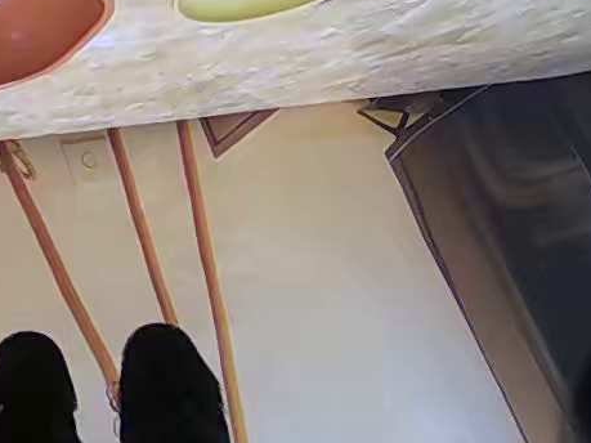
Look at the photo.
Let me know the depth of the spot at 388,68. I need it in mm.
655 millimeters
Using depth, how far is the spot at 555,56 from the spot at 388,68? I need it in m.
0.261 meters
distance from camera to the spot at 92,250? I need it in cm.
55.3 centimeters
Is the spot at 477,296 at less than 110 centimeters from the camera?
yes
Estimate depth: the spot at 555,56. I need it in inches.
33.0 inches
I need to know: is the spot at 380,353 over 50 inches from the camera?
no
